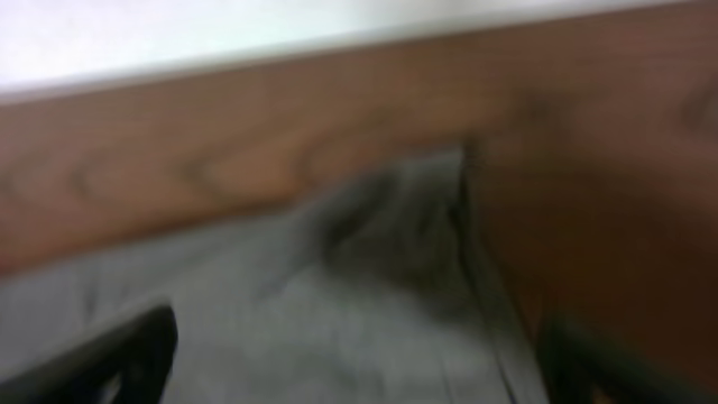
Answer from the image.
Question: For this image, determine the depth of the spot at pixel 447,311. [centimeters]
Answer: 20.2

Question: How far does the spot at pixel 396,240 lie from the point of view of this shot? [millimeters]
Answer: 222

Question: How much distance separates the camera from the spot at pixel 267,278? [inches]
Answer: 9.2

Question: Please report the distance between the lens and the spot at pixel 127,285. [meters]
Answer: 0.257

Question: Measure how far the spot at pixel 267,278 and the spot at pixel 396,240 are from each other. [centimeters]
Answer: 8.6

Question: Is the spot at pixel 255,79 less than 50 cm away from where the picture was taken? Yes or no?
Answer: yes

